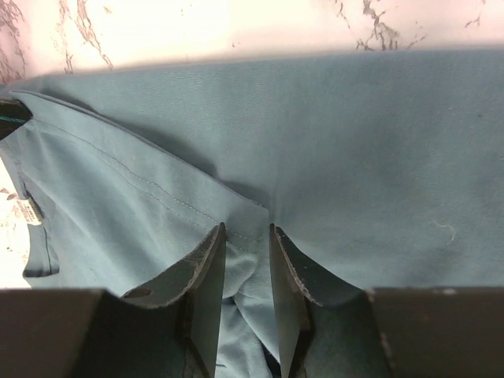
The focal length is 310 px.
Prompt: the fingertips are the origin. camera axes are x right, y down, z forward. where is the white label, in meters?
Response: (-0.184, -0.007, 0.104)

